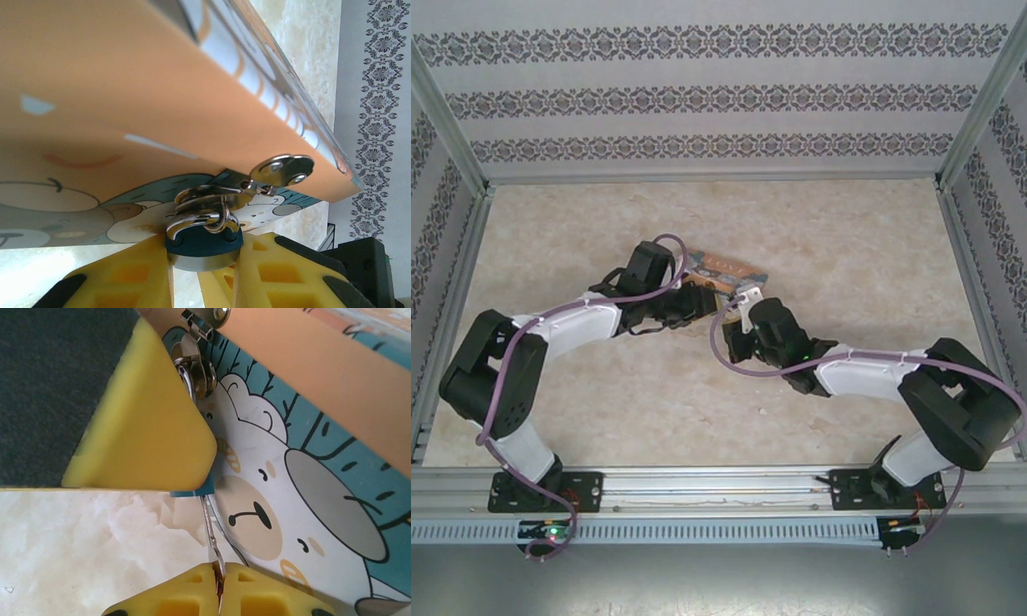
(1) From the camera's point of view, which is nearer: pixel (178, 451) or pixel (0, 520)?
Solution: pixel (178, 451)
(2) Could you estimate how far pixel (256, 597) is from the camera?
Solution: 7 cm
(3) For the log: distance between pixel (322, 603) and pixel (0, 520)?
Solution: 24 cm
